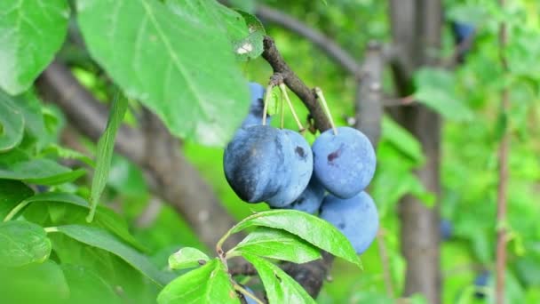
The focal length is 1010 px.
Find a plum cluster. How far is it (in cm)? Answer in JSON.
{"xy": [305, 172], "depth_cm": 50.0}
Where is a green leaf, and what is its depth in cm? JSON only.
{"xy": [99, 219], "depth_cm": 51.1}
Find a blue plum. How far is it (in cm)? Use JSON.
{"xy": [255, 163], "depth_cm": 48.2}
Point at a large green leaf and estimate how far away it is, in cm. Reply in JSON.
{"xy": [304, 230], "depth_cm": 45.9}
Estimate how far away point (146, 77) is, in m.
0.37
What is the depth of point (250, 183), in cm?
48.4
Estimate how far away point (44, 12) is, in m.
0.39
